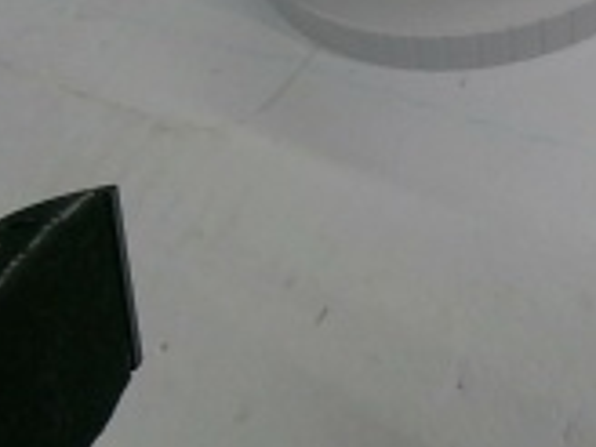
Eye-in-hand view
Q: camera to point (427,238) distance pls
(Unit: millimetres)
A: 222 millimetres
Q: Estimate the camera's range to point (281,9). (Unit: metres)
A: 0.28 metres
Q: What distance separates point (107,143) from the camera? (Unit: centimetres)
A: 27 centimetres
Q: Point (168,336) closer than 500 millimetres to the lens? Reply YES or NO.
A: YES
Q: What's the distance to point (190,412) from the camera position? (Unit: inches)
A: 8 inches
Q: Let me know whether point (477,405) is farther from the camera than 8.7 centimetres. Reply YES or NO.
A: YES
